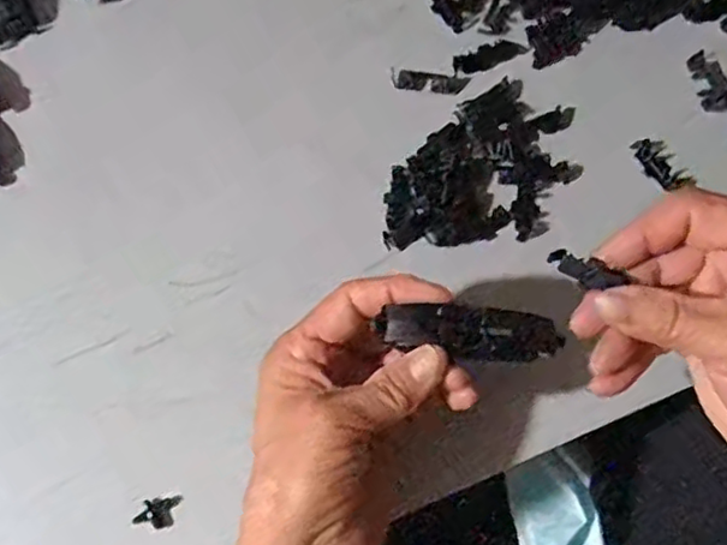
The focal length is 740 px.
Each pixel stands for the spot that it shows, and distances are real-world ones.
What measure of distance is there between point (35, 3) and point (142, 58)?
69 millimetres

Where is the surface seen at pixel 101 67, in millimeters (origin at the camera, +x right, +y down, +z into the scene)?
(-146, -114, 431)

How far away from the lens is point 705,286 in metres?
0.294

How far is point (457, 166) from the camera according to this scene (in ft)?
1.267

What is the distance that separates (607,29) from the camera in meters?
0.412

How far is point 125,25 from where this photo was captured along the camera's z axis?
43.9 centimetres

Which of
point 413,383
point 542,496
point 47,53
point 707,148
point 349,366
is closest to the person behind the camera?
point 413,383

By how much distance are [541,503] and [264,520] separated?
0.295 metres

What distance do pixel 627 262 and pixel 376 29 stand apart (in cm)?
21.0

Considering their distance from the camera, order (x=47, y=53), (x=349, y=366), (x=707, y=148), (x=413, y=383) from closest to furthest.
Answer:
(x=413, y=383), (x=349, y=366), (x=707, y=148), (x=47, y=53)

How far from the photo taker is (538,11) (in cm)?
41.5

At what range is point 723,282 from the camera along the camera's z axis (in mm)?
288

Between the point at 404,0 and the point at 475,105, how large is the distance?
0.281 ft

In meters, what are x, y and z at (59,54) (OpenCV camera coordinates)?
(-0.170, -0.122, 0.434)

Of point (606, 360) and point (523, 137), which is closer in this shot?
point (606, 360)

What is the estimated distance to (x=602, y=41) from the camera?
411 mm

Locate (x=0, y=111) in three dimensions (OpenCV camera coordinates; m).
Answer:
(-0.197, -0.087, 0.422)

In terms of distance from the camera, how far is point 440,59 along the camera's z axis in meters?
0.412

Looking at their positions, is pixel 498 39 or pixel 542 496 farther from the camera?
pixel 542 496

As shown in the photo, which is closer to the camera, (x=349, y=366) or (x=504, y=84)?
(x=349, y=366)

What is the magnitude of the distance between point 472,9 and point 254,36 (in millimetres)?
126

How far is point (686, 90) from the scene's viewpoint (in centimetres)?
40.3

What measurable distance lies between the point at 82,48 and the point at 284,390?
0.826 ft
